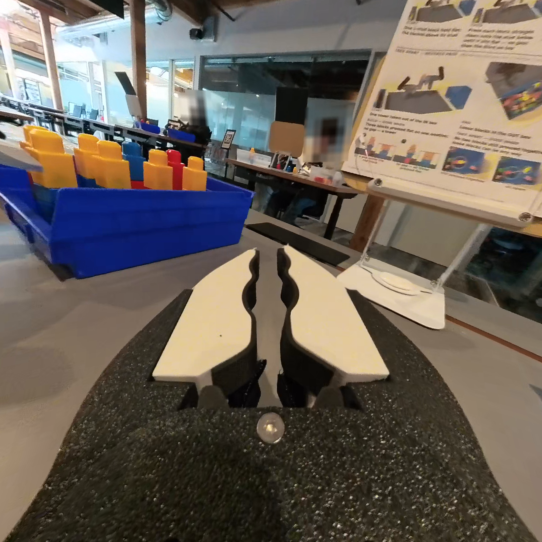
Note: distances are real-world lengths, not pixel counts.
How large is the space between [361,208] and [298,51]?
2.70 m

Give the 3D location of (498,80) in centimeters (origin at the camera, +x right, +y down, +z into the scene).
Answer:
(31.8, -26.7, 31.8)

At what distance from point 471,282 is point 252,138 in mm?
4443

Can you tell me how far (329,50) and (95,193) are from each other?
4609 mm

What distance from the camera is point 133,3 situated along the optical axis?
371.1 centimetres

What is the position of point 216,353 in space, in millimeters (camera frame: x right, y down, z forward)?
(-16, 25, 68)

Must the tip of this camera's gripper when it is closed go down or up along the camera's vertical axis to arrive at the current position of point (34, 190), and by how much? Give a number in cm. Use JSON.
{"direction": "up", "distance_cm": 8.8}

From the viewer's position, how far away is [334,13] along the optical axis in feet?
10.56

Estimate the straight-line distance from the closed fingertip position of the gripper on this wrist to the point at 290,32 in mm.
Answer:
5184

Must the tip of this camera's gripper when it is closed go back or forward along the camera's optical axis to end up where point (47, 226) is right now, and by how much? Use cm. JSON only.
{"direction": "forward", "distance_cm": 10.1}

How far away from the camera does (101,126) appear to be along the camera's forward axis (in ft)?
11.81

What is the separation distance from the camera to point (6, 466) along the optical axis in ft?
0.38

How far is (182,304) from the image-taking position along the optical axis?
0.09m

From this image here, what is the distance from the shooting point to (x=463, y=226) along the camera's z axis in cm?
301.7

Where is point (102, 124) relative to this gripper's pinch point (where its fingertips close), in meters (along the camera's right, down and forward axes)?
(-2.651, -2.281, 3.426)

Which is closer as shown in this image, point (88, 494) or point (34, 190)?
point (88, 494)

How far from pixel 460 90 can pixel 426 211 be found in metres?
3.51

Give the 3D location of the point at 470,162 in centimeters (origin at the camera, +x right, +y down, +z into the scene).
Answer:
(29.1, -15.9, 33.2)

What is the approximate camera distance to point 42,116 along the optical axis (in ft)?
16.27

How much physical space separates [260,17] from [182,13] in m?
1.60

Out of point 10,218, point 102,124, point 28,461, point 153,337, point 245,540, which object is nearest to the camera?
point 245,540

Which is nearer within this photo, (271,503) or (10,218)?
(271,503)

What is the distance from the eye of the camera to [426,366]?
64 mm

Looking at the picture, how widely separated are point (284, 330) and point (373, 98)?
46.3cm

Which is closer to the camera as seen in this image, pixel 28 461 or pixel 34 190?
pixel 28 461

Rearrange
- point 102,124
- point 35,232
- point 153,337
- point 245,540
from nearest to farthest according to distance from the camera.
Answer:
point 245,540 < point 153,337 < point 35,232 < point 102,124

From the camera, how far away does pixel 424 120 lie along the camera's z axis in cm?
35.3
